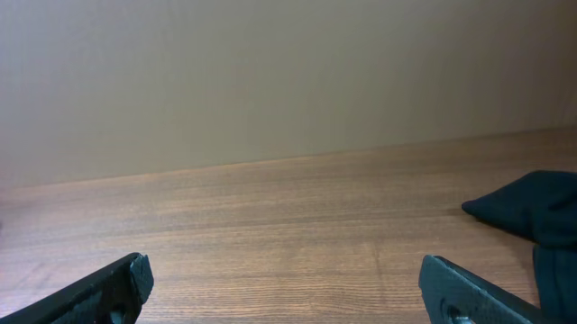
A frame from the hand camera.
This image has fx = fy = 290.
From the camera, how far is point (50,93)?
23.7 inches
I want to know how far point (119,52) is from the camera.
21.8 inches
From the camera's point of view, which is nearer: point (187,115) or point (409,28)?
point (409,28)
